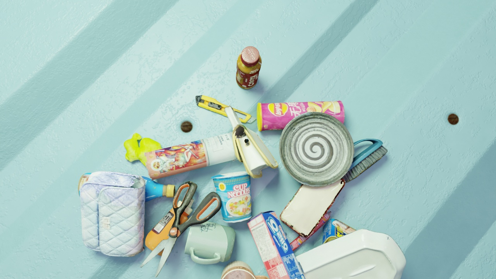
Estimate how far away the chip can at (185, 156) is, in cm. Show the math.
Opposite edges: (146, 167), (233, 146)
True size parallel to the image plane ≈ 21.6 cm
Size in the image = √((233 - 146)² + (167 - 146)²) = 89 px
Focal length ≈ 360 px
Depth = focal length × true size / size in the image = 360 × 21.6 / 89 = 87.4 cm
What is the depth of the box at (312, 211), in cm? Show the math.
Opposite edges: (341, 179), (299, 235)
True size parallel to the image plane ≈ 16.7 cm
Size in the image = √((341 - 299)² + (235 - 179)²) = 70 px
Depth = focal length × true size / size in the image = 360 × 16.7 / 70 = 85.9 cm
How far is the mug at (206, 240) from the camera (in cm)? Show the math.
Opposite edges: (185, 243), (234, 243)
True size parallel to the image plane ≈ 11.3 cm
Size in the image = 234 - 185 = 49 px
Depth = focal length × true size / size in the image = 360 × 11.3 / 49 = 83.0 cm
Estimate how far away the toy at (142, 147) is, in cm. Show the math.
Opposite edges: (151, 138), (129, 161)
True size parallel to the image plane ≈ 7.9 cm
Size in the image = √((151 - 129)² + (161 - 138)²) = 32 px
Depth = focal length × true size / size in the image = 360 × 7.9 / 32 = 88.9 cm
